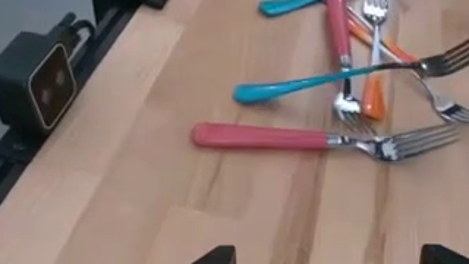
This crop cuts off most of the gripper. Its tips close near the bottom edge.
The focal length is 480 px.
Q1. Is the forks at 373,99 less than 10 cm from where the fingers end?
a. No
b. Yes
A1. a.

